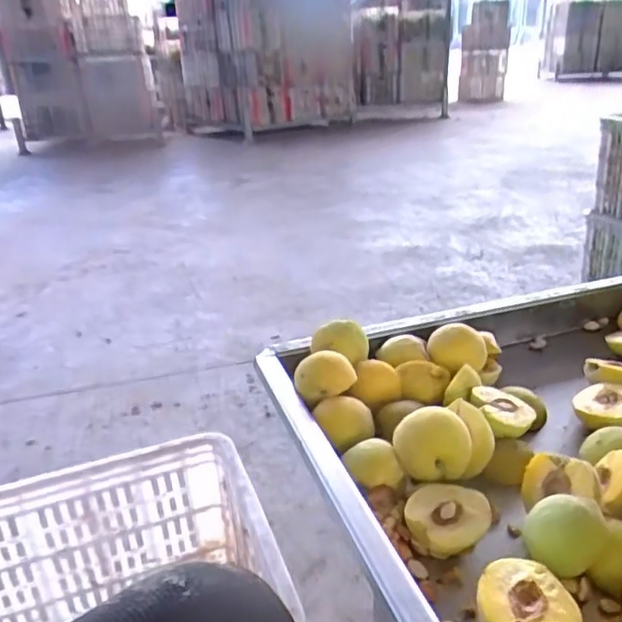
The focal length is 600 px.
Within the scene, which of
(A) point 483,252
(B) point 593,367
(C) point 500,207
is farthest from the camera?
(C) point 500,207

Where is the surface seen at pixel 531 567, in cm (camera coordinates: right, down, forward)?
(14.5, 16.9, 39.7)

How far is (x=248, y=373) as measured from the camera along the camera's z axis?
1484 mm

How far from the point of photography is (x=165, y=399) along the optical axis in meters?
1.420

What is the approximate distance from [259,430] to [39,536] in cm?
54.7

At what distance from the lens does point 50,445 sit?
1.276 meters

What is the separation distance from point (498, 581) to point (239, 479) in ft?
1.315

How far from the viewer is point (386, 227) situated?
2552mm

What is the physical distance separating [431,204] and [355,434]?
7.401 ft

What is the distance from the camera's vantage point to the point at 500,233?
249.6 centimetres

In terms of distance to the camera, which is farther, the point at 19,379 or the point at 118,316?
the point at 118,316

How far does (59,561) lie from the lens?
799 millimetres

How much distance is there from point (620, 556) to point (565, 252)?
1.869 m

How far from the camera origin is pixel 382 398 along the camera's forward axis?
1.973 feet

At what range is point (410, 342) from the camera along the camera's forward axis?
2.159 ft

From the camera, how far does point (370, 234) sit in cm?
247.0

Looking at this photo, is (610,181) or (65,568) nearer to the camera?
(65,568)

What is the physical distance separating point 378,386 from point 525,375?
249 millimetres

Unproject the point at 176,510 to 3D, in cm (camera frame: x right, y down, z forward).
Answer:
(-18.6, 27.6, 83.3)

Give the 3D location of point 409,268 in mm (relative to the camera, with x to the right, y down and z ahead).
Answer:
(345, -149, 2116)

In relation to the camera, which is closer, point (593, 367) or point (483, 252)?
point (593, 367)

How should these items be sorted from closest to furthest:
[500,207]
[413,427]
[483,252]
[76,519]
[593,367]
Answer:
1. [413,427]
2. [593,367]
3. [76,519]
4. [483,252]
5. [500,207]

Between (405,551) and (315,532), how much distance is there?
1.995 feet
